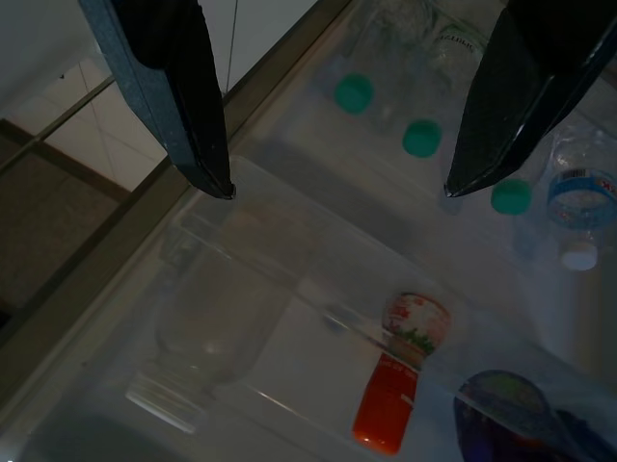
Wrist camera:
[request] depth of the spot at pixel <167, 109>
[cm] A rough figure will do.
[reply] 7 cm
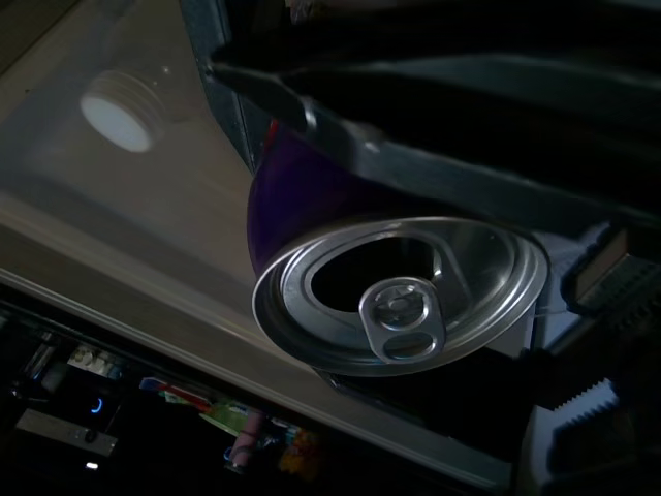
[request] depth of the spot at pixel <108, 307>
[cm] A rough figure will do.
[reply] 23 cm
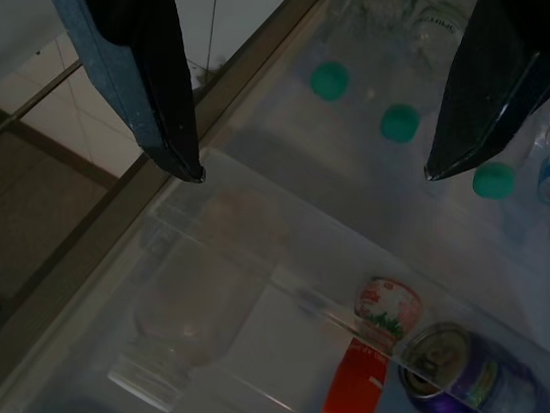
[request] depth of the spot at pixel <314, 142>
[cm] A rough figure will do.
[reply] 35 cm
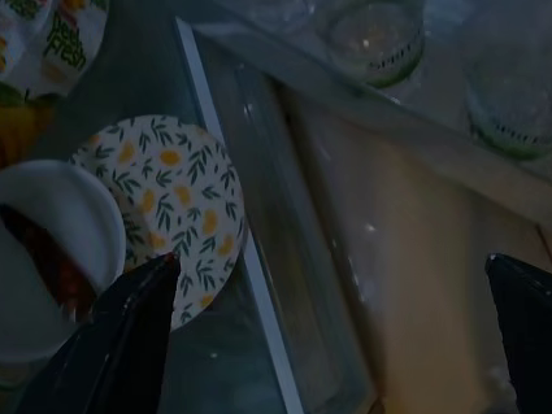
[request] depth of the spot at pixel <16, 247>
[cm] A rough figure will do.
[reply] 36 cm
